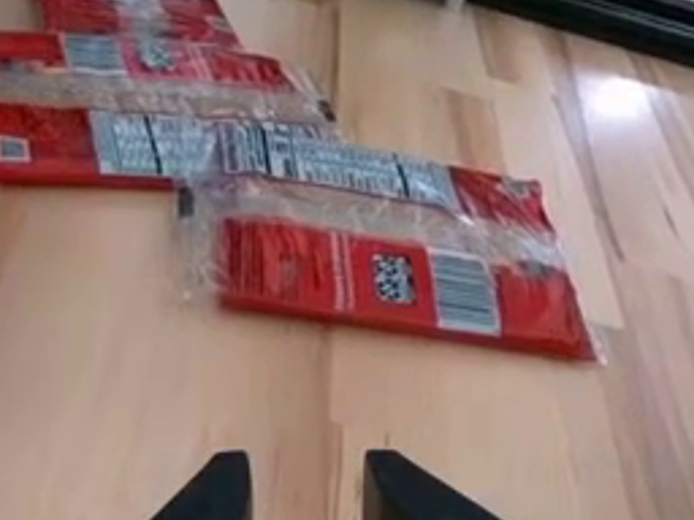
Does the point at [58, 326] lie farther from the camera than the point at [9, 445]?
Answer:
Yes
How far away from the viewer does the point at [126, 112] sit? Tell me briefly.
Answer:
Looks like 37.9 centimeters.
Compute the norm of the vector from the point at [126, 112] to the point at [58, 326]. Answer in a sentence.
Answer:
I get 12.4 centimeters.
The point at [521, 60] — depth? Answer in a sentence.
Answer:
That's 58.0 centimeters.
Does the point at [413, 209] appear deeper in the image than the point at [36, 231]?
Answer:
Yes
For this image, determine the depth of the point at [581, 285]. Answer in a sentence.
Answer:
It's roughly 41.4 centimeters from the lens.
